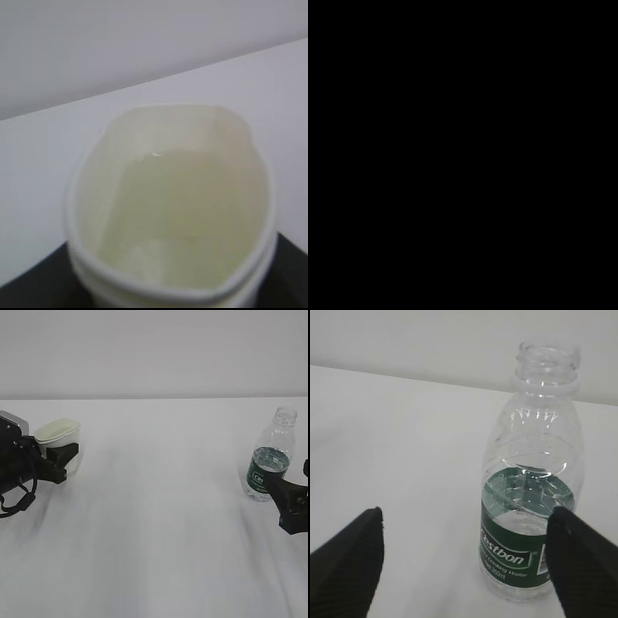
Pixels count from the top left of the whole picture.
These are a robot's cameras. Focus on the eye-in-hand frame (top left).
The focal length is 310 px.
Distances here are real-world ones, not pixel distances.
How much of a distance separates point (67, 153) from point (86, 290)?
7.91 inches

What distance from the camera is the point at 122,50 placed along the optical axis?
347 millimetres

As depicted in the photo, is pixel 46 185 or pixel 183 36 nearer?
pixel 46 185

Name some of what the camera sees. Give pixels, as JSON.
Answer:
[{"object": "cup", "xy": [171, 205]}]

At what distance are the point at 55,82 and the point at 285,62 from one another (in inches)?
11.62

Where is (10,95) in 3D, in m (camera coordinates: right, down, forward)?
(-0.138, -0.057, 0.314)

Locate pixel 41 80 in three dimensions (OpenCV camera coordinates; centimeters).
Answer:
(-11.2, -7.4, 32.2)

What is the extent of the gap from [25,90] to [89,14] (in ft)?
0.320

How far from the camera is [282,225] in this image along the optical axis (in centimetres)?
19.1

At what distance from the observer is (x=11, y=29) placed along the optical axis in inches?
11.18

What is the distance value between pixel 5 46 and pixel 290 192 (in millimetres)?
269

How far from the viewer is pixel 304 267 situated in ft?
0.246

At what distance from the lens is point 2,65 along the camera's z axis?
298mm

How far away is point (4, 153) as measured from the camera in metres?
0.269

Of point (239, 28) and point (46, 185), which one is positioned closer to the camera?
point (46, 185)

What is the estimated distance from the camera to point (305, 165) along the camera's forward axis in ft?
0.777

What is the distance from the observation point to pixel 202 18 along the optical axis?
37.4 centimetres
